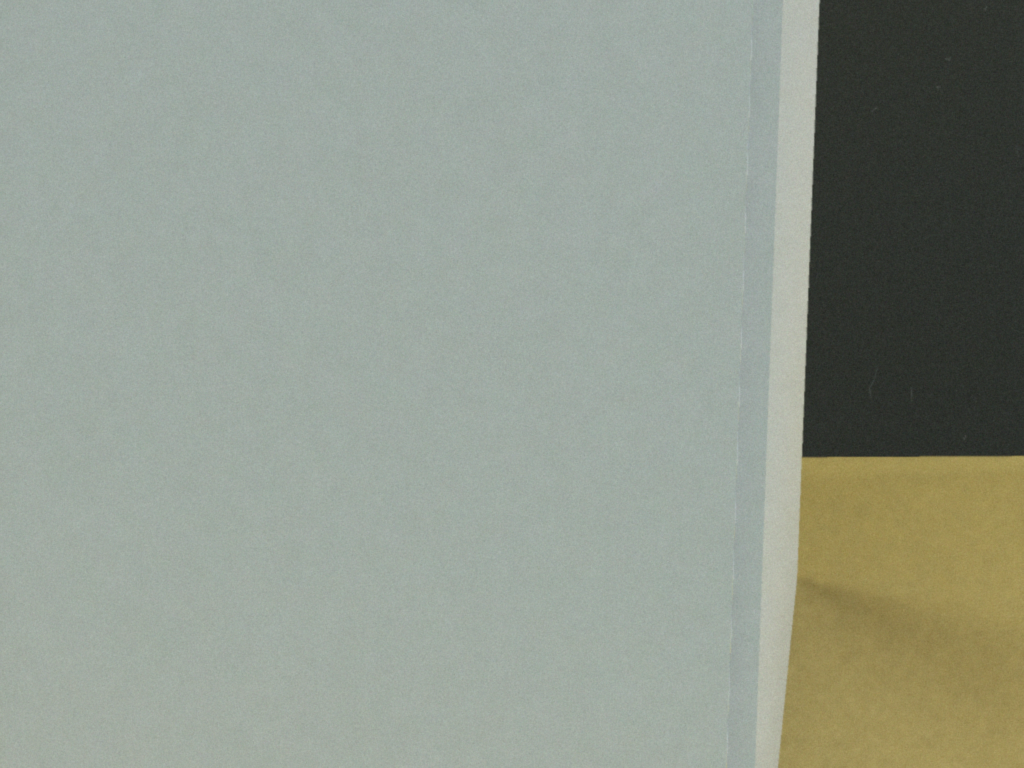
depth reading for pixel x=512, y=379 = 69 cm
camera range to pixel x=609, y=315 = 69 cm
camera proximity pixel x=234, y=231 vs pixel x=785, y=678 = pixel x=234, y=231
distance from camera to pixel x=774, y=651 = 82 cm
range pixel x=512, y=379 to pixel x=234, y=231 = 5 cm
pixel x=178, y=376 depth from viewpoint = 70 cm
